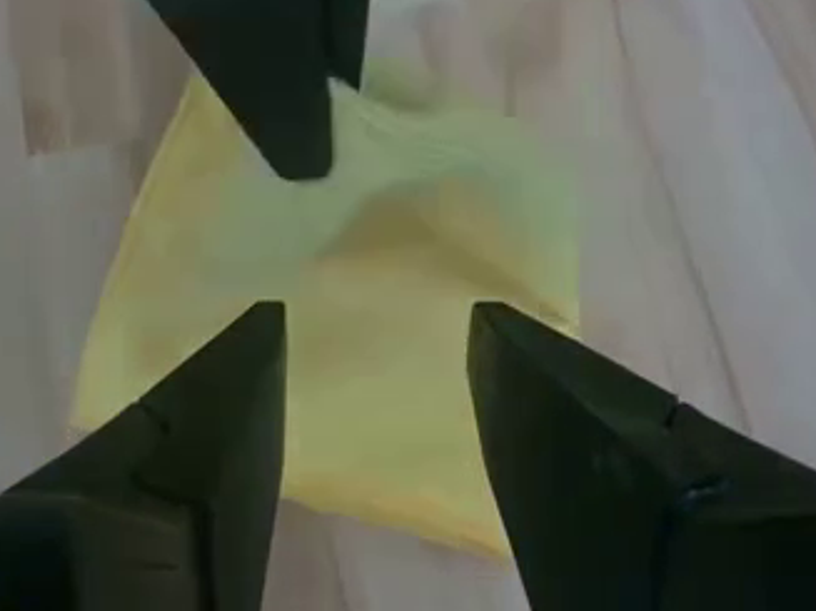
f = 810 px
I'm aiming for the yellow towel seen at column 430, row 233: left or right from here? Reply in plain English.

Right for the yellow towel.

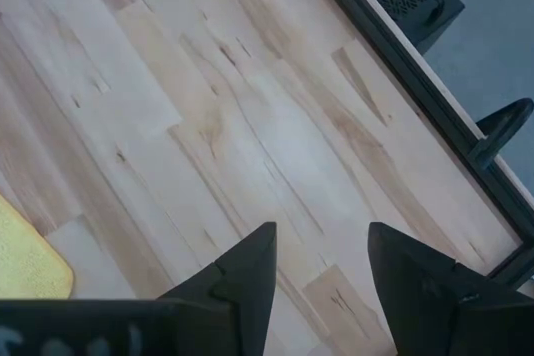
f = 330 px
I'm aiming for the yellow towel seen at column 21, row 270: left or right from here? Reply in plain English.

Left for the yellow towel.

